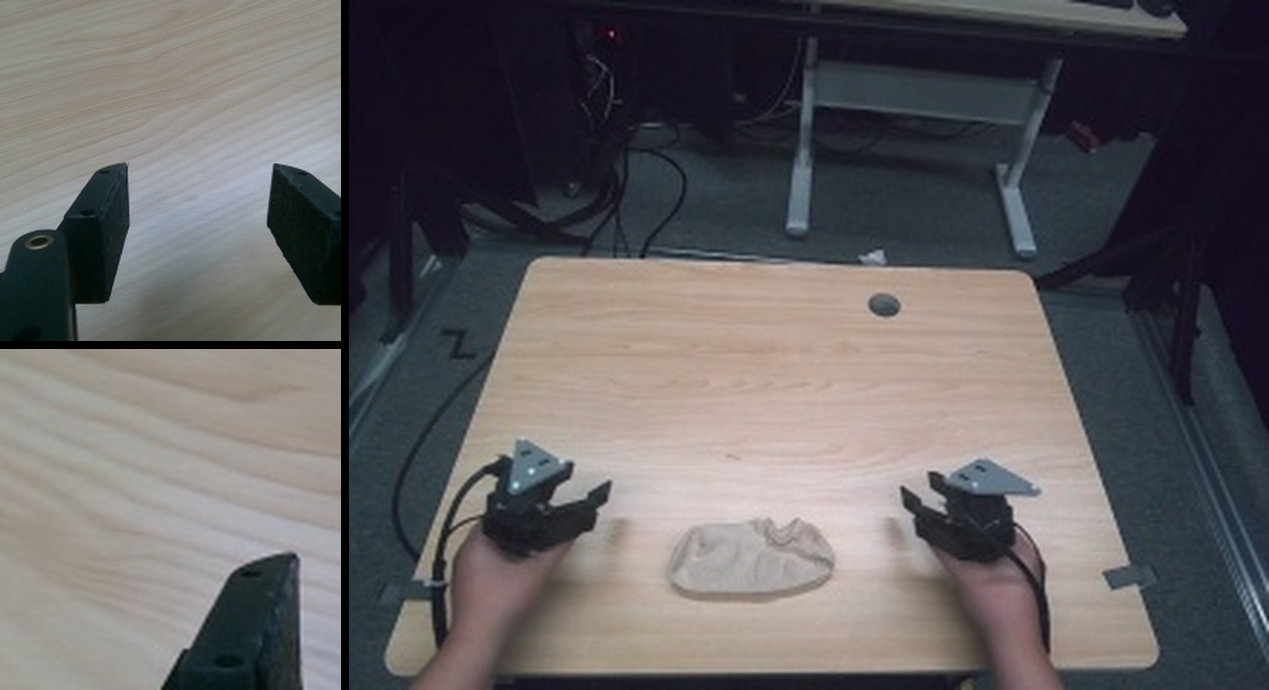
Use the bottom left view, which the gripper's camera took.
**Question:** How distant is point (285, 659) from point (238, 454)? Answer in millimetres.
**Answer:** 97 millimetres

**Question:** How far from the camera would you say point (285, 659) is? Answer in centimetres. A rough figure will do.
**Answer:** 9 centimetres

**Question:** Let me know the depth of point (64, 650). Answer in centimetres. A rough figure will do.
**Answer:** 15 centimetres

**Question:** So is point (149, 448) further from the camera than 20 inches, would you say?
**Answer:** nope

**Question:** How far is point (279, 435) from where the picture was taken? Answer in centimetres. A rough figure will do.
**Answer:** 18 centimetres

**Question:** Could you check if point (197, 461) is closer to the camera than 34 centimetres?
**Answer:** yep

